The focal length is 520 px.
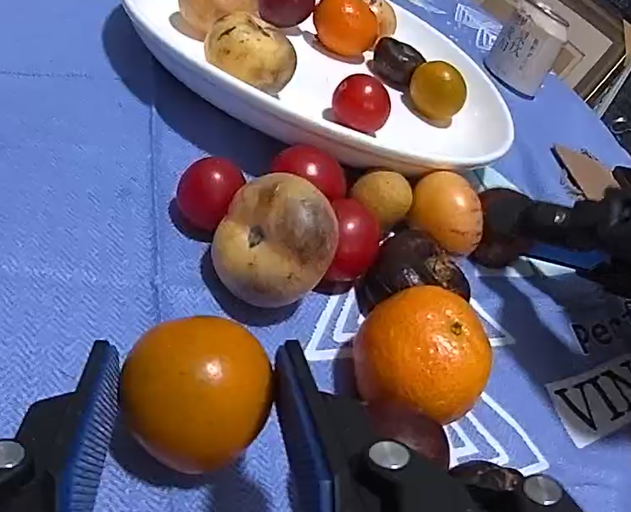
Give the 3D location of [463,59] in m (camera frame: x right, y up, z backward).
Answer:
(0.118, 0.144, -0.368)

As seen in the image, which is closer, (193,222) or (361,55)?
(193,222)

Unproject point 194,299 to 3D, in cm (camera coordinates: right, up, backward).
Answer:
(-4.1, -1.5, -17.4)

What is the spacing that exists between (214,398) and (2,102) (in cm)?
17.7

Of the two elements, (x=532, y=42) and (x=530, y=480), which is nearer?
(x=530, y=480)

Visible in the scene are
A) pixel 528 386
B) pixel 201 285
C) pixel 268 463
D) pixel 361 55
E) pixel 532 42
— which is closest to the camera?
pixel 268 463

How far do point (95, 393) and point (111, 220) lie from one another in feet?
0.333

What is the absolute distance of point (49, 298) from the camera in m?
0.148

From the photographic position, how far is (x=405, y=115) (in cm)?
31.7

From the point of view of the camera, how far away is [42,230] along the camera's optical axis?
6.46 inches

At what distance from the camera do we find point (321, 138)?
0.216 m

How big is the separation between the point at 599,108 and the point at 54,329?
144.1 centimetres

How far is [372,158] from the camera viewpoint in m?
0.224

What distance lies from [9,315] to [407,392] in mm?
122

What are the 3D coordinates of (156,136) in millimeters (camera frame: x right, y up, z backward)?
(-70, 53, -221)

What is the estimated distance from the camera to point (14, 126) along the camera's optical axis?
0.191 meters

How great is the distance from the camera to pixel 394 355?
154 millimetres

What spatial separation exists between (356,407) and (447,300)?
7.6 cm

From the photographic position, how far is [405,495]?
0.239 feet

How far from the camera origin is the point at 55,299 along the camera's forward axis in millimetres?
149

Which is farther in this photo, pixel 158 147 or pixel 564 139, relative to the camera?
pixel 564 139

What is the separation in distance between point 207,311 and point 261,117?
9.0 cm

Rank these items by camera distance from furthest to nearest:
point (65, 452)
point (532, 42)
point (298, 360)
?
point (532, 42)
point (298, 360)
point (65, 452)
